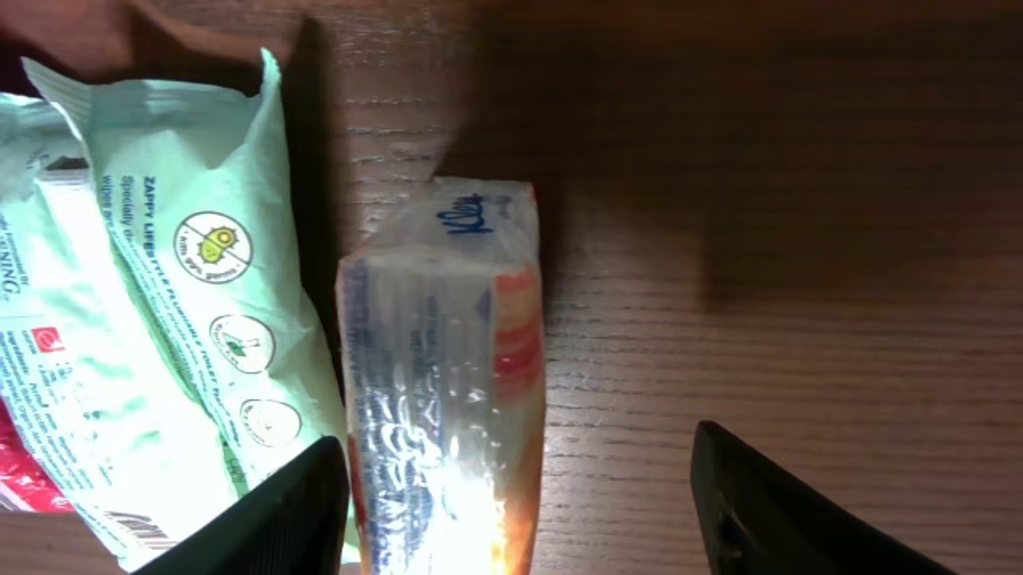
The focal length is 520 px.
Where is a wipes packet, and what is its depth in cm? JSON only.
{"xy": [438, 281], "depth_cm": 6.2}
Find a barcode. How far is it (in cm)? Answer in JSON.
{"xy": [151, 535], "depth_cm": 12.5}
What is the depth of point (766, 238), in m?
0.111
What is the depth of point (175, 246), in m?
0.090
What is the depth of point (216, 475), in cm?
11.6
